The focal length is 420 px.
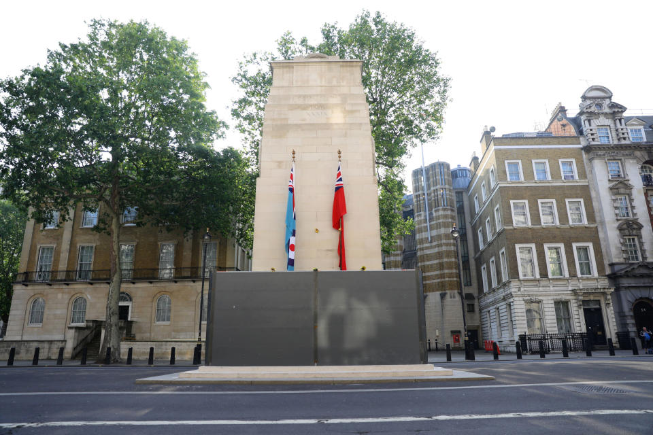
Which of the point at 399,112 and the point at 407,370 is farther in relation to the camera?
the point at 399,112

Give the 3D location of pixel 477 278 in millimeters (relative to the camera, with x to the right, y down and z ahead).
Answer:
(15823, 6393, 44125)

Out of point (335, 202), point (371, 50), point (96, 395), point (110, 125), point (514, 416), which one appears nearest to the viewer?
point (514, 416)

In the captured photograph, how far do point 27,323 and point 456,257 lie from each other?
40.3 meters

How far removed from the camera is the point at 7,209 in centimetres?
4166

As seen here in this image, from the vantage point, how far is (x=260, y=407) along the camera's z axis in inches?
233

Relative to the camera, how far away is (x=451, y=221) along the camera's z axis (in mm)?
48031

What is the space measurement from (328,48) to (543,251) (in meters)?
21.0

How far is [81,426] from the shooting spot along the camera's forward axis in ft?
16.1

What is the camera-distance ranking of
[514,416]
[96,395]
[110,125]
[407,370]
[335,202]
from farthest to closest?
[110,125] > [335,202] > [407,370] > [96,395] > [514,416]

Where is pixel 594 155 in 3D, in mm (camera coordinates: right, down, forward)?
(20497, -4754, 32094)

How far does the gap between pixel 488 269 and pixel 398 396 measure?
114 ft

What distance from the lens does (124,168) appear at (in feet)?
76.9

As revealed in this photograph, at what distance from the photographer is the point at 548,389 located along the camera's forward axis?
706cm

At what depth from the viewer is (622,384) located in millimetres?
7539

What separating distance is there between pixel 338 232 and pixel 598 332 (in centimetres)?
2606

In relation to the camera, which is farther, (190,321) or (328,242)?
(190,321)

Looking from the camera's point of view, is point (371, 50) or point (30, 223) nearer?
point (371, 50)

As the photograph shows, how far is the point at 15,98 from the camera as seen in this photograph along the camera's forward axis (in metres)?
21.6

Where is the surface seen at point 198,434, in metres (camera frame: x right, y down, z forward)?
(-1.36, 2.31, 4.47)

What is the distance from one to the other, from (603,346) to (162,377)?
1172 inches

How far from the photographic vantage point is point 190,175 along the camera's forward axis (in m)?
26.6

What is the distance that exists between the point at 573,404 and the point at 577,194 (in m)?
30.8
